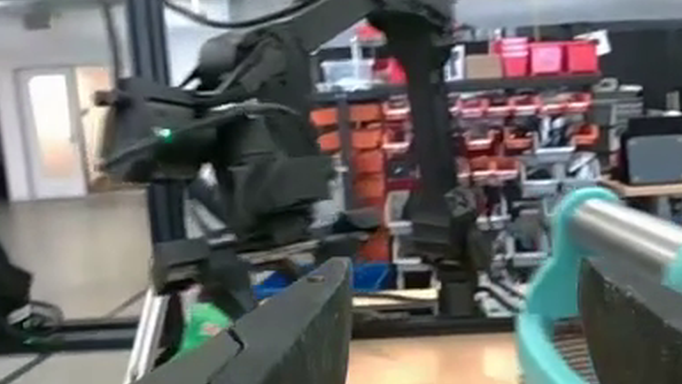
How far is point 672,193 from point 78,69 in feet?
15.743

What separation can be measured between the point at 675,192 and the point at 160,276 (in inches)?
84.20

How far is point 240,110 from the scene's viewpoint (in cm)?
45.2

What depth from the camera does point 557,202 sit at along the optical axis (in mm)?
2201

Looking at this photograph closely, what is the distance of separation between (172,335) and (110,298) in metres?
3.289

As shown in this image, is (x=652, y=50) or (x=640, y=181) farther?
(x=652, y=50)

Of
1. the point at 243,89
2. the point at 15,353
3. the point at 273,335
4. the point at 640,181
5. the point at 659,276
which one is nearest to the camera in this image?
the point at 273,335

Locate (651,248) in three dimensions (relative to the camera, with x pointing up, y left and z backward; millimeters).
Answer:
(-18, -100, -175)

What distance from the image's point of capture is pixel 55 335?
0.806 metres

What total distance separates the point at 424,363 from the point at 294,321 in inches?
23.63

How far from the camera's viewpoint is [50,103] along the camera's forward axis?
5.201 m

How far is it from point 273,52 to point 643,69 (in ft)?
15.895

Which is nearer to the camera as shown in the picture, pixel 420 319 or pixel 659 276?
pixel 659 276

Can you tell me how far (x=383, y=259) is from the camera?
2.727 m

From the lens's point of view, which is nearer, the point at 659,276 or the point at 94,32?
the point at 659,276

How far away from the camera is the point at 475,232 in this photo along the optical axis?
69.0cm

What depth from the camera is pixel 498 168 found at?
2.268 m

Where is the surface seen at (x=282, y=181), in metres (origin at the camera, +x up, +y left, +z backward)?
(0.008, 0.040, -0.418)

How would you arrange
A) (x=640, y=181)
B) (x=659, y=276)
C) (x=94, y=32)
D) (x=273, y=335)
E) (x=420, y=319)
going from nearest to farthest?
(x=273, y=335) → (x=659, y=276) → (x=420, y=319) → (x=640, y=181) → (x=94, y=32)

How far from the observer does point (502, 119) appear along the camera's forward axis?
88.98 inches

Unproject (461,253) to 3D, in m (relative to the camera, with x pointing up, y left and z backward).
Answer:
(-0.077, -0.150, -0.700)

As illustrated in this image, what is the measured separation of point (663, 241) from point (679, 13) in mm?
5403

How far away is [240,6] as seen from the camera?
497.9 centimetres
